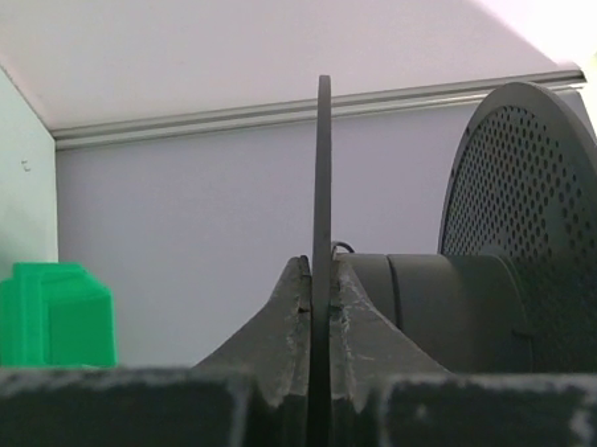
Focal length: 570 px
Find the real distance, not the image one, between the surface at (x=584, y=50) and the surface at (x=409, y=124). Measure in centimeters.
33.9

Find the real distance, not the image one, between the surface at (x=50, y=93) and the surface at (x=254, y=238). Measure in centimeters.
37.0

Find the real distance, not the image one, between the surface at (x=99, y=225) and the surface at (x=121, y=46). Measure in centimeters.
29.1

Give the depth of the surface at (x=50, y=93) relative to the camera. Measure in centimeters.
83.8

